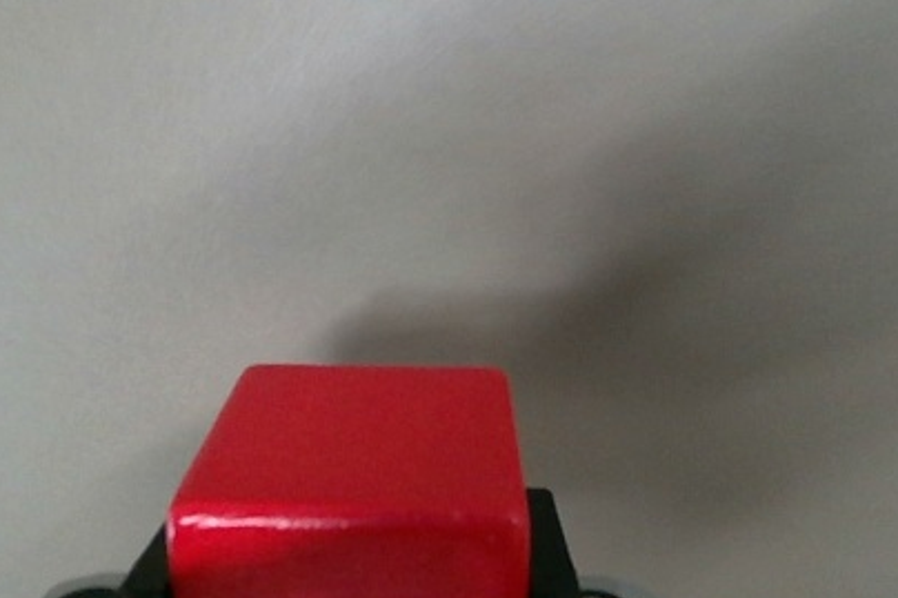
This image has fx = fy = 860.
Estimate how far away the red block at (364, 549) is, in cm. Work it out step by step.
True size ≈ 5.0 cm
Opposite edges: (170, 549), (527, 549)
Apparent size = 527 - 170 = 357 px
Depth = focal length * true size / apparent size = 860 * 5.0 / 357 = 12.0 cm
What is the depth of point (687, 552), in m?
0.219
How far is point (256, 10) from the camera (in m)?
0.199
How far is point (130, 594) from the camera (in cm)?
12.0
